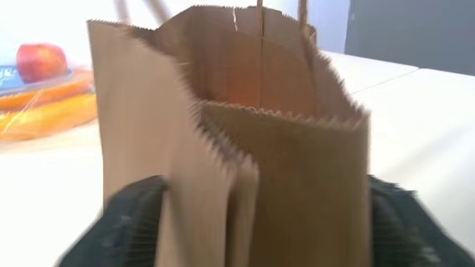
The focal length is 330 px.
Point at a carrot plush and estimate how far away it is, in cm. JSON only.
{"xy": [47, 120], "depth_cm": 41.0}
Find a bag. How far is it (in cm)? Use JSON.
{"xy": [247, 183], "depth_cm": 6.3}
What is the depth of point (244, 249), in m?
0.067
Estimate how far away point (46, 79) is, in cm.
46.1
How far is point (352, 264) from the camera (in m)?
0.073
